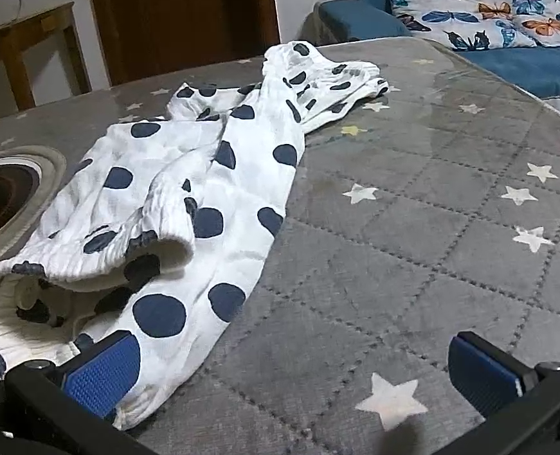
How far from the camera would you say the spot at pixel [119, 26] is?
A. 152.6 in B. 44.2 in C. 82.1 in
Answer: C. 82.1 in
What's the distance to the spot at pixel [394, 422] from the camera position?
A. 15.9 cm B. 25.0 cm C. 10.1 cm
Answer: A. 15.9 cm
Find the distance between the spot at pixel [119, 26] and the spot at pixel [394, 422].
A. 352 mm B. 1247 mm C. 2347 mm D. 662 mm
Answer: C. 2347 mm
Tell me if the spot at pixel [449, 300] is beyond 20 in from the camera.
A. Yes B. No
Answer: B. No
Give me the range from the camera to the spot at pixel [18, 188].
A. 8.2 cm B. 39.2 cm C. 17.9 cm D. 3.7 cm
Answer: B. 39.2 cm
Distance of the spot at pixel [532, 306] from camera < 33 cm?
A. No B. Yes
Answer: B. Yes
